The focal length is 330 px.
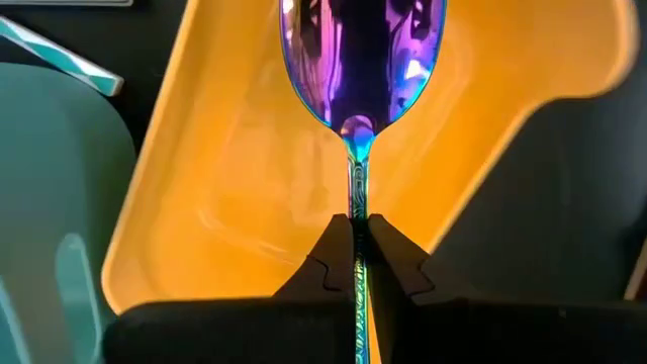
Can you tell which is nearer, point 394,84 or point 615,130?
point 394,84

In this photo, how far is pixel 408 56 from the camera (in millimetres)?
92

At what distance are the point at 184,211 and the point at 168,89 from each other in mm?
96

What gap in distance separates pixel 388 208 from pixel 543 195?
11.0 cm

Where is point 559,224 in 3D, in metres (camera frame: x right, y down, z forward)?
(0.168, 0.030, 0.230)

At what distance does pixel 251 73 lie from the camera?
0.569 ft

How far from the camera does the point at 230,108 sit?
17.8cm

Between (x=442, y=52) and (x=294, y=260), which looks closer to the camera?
(x=442, y=52)

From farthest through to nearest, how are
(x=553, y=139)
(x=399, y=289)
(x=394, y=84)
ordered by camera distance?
(x=553, y=139) → (x=394, y=84) → (x=399, y=289)

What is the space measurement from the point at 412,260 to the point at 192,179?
147mm

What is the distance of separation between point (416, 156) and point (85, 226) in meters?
0.16

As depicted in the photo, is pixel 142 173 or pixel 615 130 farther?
pixel 615 130

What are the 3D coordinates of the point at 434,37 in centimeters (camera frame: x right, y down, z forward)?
(3.2, -4.1, 9.2)

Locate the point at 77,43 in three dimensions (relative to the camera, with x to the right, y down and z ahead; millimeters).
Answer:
(-124, -70, 165)

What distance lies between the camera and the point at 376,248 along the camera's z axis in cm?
8.2

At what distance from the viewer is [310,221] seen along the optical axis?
0.677 feet

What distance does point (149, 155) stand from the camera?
4.44 inches

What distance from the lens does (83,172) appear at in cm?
12.5

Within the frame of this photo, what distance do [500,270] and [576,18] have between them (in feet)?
0.58

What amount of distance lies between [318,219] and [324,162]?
0.122 feet

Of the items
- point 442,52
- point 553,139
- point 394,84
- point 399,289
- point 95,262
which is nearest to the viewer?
point 399,289

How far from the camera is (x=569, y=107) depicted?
199mm

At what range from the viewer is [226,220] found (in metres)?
0.20
